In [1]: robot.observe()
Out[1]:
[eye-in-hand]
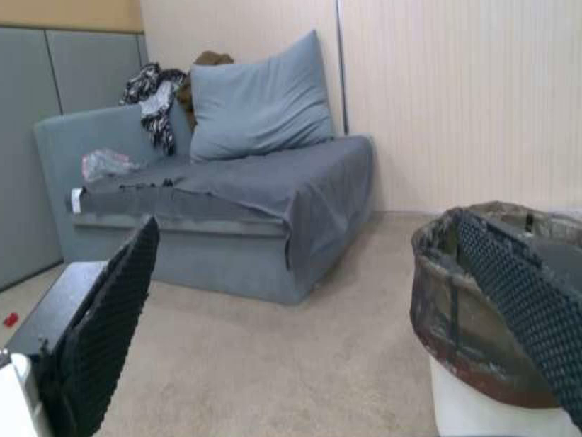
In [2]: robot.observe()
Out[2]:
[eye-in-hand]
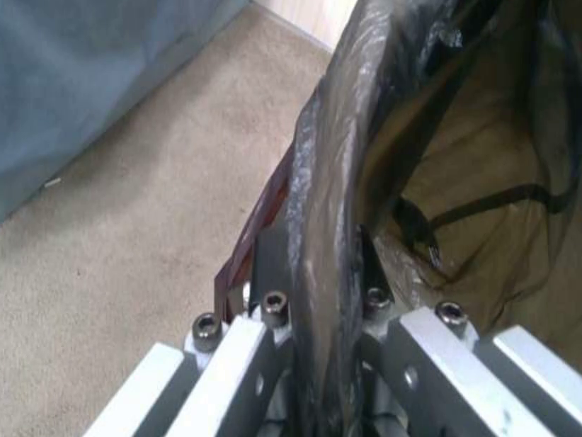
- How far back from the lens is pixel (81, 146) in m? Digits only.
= 0.38
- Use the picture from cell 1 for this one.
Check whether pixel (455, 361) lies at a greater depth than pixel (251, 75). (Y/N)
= N.
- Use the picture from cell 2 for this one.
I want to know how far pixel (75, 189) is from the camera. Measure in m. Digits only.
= 0.49
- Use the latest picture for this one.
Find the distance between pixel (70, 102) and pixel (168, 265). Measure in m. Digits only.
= 0.20
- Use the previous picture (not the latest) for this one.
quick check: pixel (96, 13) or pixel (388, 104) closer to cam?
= pixel (388, 104)
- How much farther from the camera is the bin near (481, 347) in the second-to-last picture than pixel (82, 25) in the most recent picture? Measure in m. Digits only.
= 0.08
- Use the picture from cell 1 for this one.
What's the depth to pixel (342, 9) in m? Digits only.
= 1.54
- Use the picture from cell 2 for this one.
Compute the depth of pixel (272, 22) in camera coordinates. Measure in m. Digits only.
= 0.90
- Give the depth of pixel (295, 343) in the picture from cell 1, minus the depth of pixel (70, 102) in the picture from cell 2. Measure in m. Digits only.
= 0.55
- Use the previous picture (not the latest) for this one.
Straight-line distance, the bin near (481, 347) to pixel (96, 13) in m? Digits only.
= 2.23
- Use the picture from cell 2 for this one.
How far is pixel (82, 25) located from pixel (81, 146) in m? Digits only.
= 0.10
